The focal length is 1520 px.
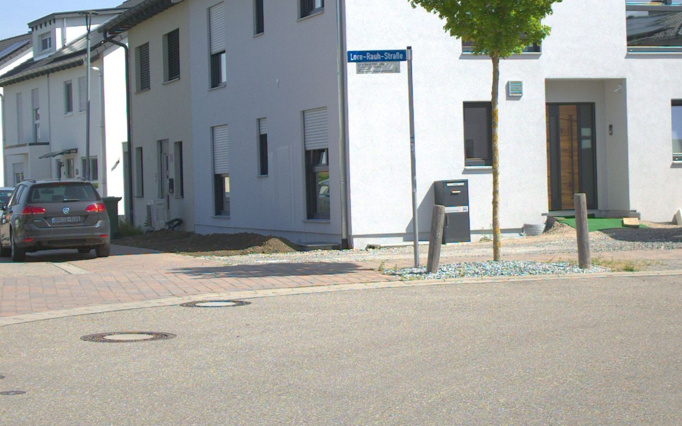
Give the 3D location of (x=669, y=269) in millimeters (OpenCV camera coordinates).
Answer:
(4306, 733, 19926)

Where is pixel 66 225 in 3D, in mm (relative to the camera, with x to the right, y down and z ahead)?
(-4790, 221, 26515)

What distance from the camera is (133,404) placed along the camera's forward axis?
9776 millimetres

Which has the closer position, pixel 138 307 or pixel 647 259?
pixel 138 307

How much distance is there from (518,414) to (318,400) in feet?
4.52

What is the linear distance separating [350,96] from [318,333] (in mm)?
13960

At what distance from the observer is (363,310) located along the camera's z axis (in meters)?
15.7

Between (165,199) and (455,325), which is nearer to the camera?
(455,325)

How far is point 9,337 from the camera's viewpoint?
13761 mm

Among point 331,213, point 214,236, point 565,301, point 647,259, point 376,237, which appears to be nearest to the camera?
point 565,301

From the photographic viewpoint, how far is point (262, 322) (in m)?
14.7

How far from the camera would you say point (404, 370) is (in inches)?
443

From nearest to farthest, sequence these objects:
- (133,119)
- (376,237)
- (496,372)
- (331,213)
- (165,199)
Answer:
(496,372)
(376,237)
(331,213)
(165,199)
(133,119)

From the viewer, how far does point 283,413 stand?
30.9 feet

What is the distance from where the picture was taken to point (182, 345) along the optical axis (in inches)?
505

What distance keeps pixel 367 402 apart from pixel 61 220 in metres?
17.3

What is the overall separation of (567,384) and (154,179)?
3450 centimetres

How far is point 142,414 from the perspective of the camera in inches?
371

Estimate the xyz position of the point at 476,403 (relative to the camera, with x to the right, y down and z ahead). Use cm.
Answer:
(87, 122, 979)

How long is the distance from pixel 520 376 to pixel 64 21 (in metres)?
51.7

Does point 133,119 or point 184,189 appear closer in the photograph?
point 184,189

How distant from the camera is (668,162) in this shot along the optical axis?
94.6 feet

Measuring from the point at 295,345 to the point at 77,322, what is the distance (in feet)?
9.50
